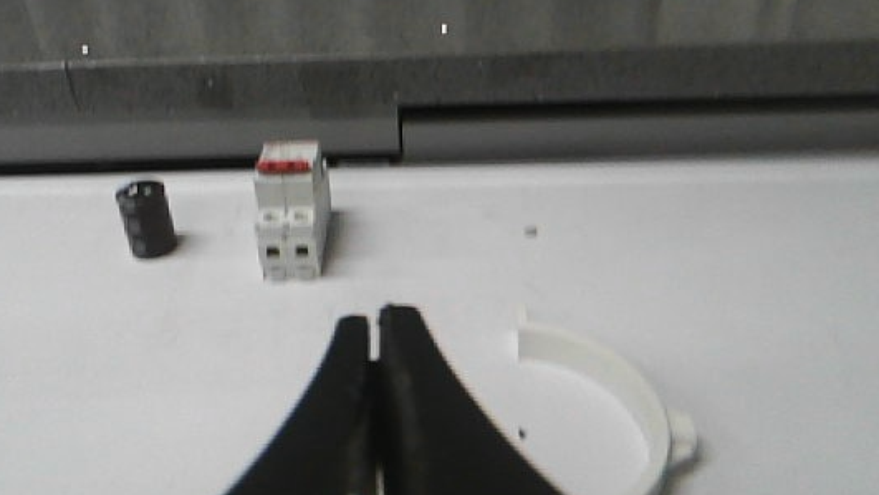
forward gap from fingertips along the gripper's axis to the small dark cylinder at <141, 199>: 361 mm.
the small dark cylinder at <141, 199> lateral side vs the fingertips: Left.
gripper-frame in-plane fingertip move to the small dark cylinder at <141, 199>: 146 mm left and 133 mm down.
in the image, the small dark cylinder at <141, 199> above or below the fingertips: Above.
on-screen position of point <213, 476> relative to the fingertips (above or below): Below.
